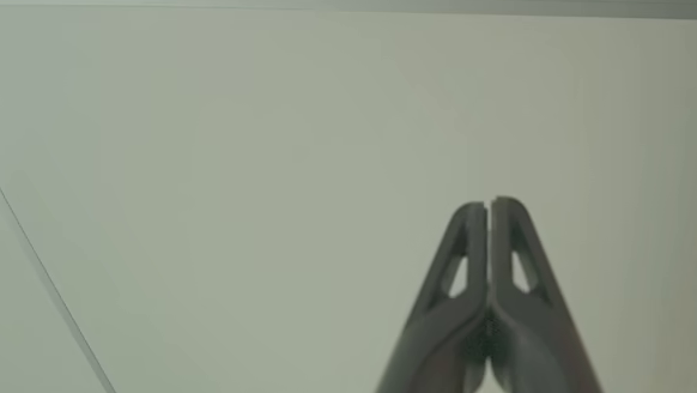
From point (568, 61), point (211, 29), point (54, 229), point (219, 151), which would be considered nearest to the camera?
point (568, 61)

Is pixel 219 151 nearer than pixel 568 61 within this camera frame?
No

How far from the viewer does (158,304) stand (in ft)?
3.607

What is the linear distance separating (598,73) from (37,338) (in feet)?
3.615

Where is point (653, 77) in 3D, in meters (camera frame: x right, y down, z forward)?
(0.356, -0.141, 0.634)

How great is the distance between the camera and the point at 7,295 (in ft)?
3.840

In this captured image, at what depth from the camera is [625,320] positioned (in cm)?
88.6

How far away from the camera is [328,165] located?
831mm

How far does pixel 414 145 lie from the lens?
0.778 metres

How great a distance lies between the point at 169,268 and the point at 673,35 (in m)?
0.831

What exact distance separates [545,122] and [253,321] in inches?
24.62

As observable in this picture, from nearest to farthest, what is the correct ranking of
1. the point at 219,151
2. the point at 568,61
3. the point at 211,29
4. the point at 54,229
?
1. the point at 568,61
2. the point at 211,29
3. the point at 219,151
4. the point at 54,229

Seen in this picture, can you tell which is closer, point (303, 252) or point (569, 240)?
point (569, 240)

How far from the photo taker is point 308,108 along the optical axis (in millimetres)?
781

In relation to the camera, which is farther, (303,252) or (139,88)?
(303,252)

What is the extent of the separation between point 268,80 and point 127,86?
0.189 m

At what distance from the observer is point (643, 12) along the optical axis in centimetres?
59.4

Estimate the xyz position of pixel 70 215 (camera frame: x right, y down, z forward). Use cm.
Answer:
(-41.2, 2.5, 100.5)

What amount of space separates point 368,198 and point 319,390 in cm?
48.7

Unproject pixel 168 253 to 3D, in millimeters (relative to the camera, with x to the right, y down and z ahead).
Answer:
(-273, 87, 1011)

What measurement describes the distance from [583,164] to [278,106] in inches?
15.91

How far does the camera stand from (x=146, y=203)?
951 mm

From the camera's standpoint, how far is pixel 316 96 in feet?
2.521
